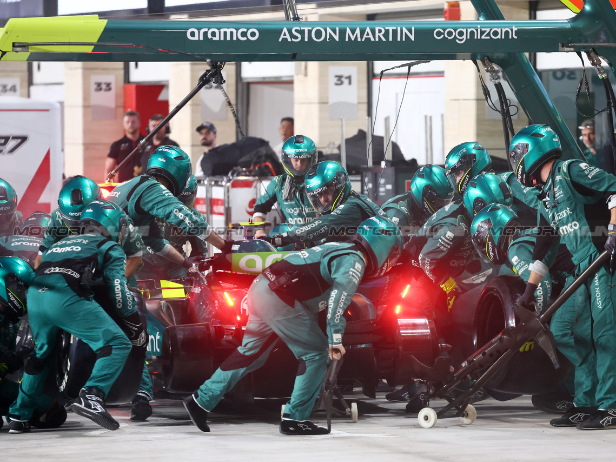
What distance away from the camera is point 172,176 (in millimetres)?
16959

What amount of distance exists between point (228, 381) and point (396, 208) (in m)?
5.13

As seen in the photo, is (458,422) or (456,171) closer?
(458,422)

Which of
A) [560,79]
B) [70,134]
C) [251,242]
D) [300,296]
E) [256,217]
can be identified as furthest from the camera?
[70,134]

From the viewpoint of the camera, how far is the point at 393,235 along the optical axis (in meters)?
14.1

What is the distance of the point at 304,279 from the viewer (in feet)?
45.3

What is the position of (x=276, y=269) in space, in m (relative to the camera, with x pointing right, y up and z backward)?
(-0.21, -0.26, -13.95)

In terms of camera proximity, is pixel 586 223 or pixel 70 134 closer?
pixel 586 223

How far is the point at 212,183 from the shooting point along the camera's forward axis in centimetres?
2738

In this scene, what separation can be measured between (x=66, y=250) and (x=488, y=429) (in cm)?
309

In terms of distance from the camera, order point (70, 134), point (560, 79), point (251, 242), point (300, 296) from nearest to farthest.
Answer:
point (300, 296) → point (251, 242) → point (560, 79) → point (70, 134)

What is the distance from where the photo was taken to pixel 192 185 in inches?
716

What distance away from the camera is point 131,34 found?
14.7 m

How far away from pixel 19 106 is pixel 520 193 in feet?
35.9

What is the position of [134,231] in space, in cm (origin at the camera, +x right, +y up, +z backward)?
(-128, -1, -1544)

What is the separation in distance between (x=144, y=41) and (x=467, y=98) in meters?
14.6

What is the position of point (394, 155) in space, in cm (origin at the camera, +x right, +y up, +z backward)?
(117, 102, -2821)

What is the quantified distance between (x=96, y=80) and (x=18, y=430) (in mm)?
29519

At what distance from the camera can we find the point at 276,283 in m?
13.8

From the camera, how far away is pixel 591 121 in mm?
25905

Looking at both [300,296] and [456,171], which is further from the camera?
[456,171]

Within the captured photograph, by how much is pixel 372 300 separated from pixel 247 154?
12.1 meters

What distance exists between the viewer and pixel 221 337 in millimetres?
14855
